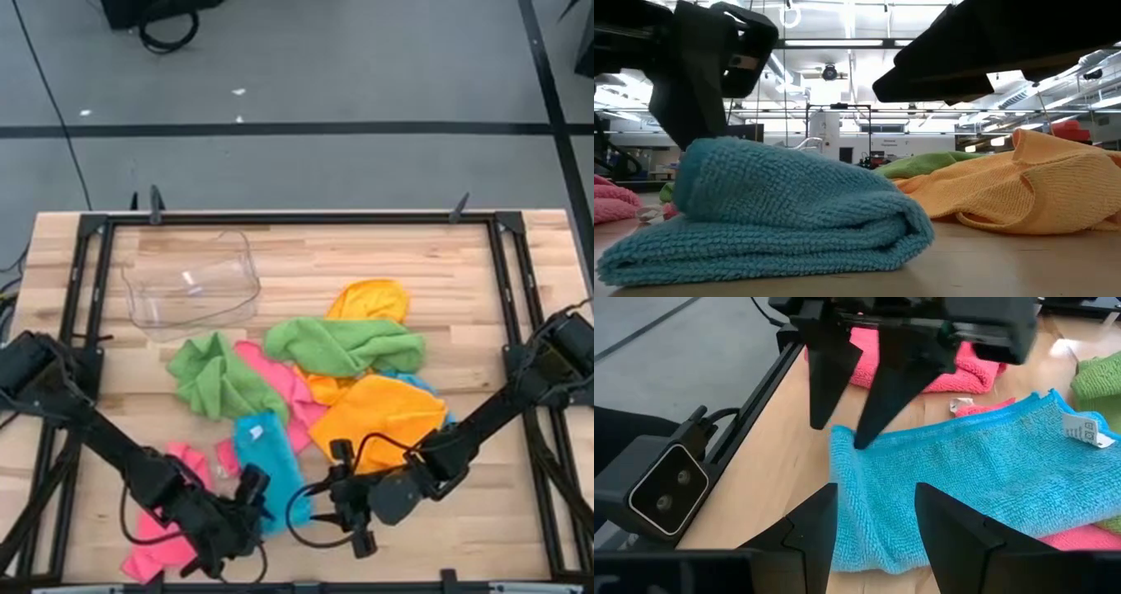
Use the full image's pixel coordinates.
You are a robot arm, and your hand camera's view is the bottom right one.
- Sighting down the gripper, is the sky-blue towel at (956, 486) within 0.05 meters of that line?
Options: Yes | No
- No
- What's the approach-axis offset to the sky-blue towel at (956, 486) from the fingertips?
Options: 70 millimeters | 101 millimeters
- 70 millimeters
